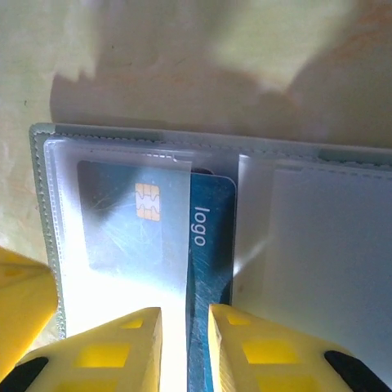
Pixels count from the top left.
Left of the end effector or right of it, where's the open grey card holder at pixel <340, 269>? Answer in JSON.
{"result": "right"}

